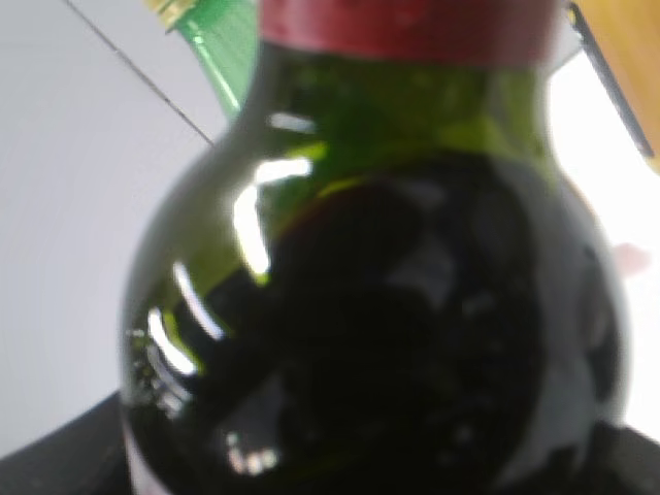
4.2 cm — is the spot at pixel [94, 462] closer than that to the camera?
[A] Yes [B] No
B

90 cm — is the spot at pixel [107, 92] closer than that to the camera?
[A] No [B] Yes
B

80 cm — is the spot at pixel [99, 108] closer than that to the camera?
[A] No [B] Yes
B

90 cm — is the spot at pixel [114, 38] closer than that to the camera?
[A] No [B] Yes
B

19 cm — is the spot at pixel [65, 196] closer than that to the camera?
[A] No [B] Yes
A

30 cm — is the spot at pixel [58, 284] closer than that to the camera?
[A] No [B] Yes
A

